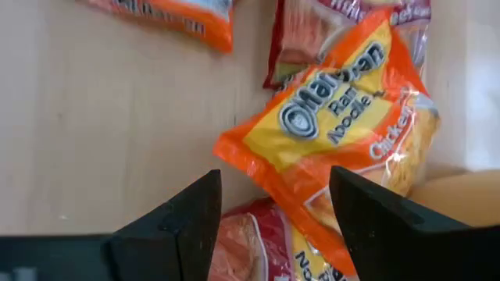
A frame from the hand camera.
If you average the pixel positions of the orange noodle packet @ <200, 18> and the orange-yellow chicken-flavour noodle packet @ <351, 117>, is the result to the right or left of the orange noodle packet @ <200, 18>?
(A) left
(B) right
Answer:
(B)
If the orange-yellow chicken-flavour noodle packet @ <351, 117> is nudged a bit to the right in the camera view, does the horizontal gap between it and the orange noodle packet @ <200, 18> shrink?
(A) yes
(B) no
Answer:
(B)
